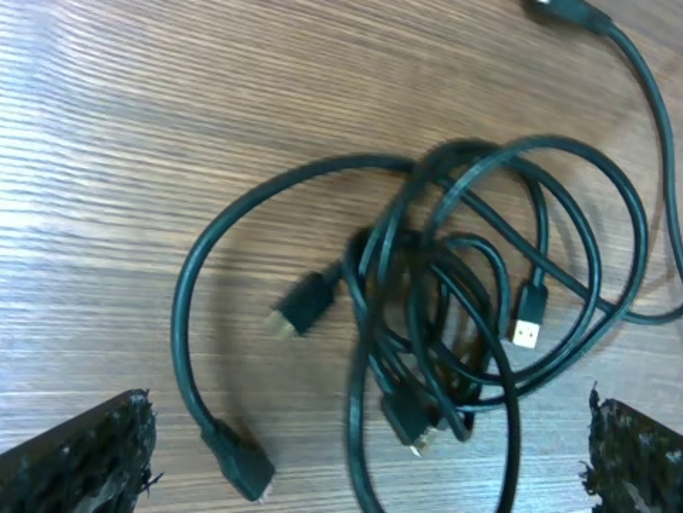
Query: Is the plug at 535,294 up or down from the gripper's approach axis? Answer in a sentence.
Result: To aim directly at the plug at 535,294, the end effector must shift, in its own frame, down.
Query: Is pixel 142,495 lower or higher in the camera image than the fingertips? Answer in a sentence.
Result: Pixel 142,495 is lower in the camera image.
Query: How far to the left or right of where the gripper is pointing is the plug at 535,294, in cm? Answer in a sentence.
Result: The horizontal offset in the image from the tool tip to the plug at 535,294 is 7.7 centimetres right.
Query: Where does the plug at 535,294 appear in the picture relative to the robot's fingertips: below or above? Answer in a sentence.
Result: In the picture, the plug at 535,294 is above the robot's fingertips.
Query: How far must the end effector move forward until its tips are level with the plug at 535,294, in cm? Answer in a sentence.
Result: The forward offset of the plug at 535,294 from the gripper's fingertips along the tool axis is 12.4 centimetres.
